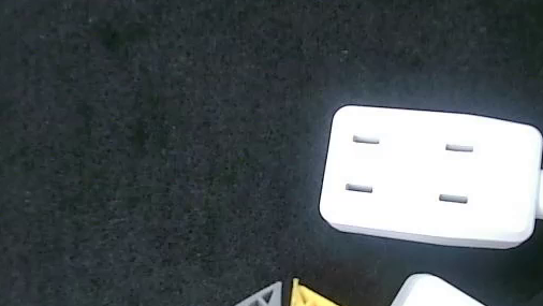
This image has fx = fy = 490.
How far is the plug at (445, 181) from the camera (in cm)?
11.7
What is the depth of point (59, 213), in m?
0.14
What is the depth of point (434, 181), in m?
0.12
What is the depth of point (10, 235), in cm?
14.1
